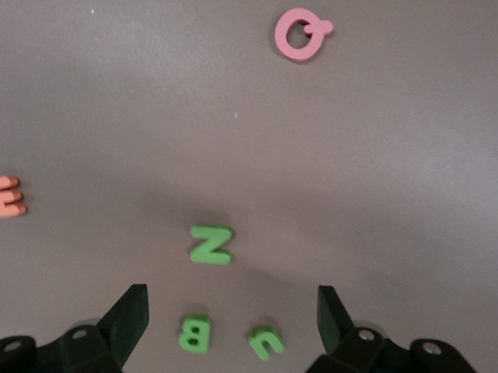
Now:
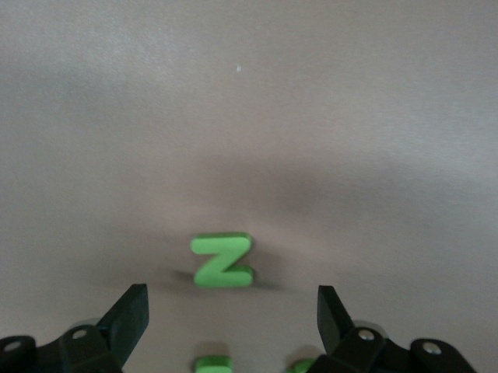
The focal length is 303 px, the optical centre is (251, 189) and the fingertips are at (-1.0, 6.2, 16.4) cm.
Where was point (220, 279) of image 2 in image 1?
[208, 257]
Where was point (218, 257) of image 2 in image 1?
[209, 241]
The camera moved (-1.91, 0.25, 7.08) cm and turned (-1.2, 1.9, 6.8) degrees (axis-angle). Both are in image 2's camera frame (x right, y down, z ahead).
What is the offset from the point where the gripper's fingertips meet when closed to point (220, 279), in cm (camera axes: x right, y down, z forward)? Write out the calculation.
Match in image 1: (208, 257)
Lens distortion: small
Without the rotation = (208, 257) rotated by (1.2, -1.9, -6.8) degrees = (206, 256)
Shift in y = 256 - 279 = -23 px
Pixels from centre = 256 - 189 = 67 px
Depth = (focal length × move down - pixels from centre × move ahead) / shift = (303 × 0.25 - 67 × 7.08) / (-23) = (75.75 - 474.36) / (-23) = -398.61 / (-23) = 17.3 cm
Right of the camera = (x - centre x) × depth / focal length = (220 - 251) × 17.3 / 303 = -1.8 cm
Down from the camera = (y - centre y) × depth / focal length = (279 - 189) × 17.3 / 303 = 5.1 cm
From the fingertips = (right, down, depth) - fingertips = (-1.8, 5.1, 17.3) - (-1.0, 6.2, 16.4) = (-0.8, -1.1, 0.9) cm
Between the fingers? maybe
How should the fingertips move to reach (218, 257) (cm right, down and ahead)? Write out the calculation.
Match in image 1: (209, 241)
Lens distortion: small
Without the rotation = (209, 241) rotated by (1.2, -1.9, -6.8) degrees = (205, 240)
Shift in y = 240 - 257 = -17 px
Pixels from centre = 240 - 189 = 51 px
Depth = (focal length × move down - pixels from centre × move ahead) / shift = (303 × 0.25 - 51 × 7.08) / (-17) = (75.75 - 361.08) / (-17) = -285.33 / (-17) = 16.8 cm
Right of the camera = (x - centre x) × depth / focal length = (218 - 251) × 16.8 / 303 = -1.8 cm
Down from the camera = (y - centre y) × depth / focal length = (257 - 189) × 16.8 / 303 = 3.8 cm
From the fingertips = (right, down, depth) - fingertips = (-1.8, 3.8, 16.8) - (-1.0, 6.2, 16.4) = (-0.8, -2.4, 0.4) cm
Between the fingers? no
